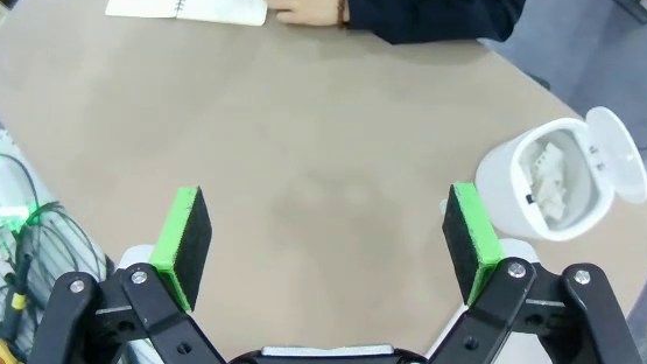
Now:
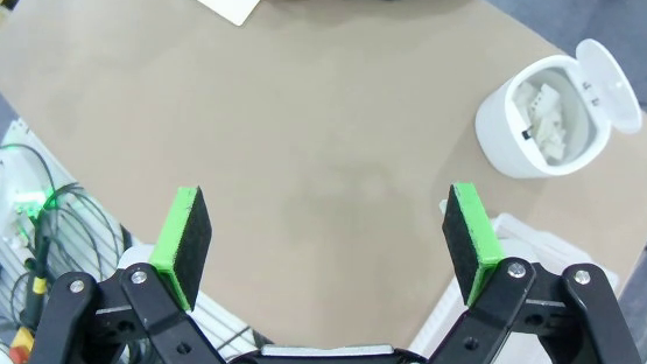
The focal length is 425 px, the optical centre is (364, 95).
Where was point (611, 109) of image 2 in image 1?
[616, 174]
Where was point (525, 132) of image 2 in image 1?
[529, 196]
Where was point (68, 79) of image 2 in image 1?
[58, 97]
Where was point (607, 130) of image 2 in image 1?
[610, 195]
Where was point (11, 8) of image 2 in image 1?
[8, 6]
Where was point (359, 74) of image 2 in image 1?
[360, 119]
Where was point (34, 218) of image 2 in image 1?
[16, 233]
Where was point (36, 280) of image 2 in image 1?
[15, 296]
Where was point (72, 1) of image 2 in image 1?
[67, 15]
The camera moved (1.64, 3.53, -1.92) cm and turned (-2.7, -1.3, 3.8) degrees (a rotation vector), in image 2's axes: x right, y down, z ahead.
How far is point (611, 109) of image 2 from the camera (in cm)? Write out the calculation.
In image 1: (616, 174)
Lens distortion: too large to triangulate
Estimated depth ≈ 42.9 cm
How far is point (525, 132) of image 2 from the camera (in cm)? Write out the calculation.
In image 1: (529, 196)
Lens distortion: too large to triangulate
Estimated depth ≈ 45.7 cm
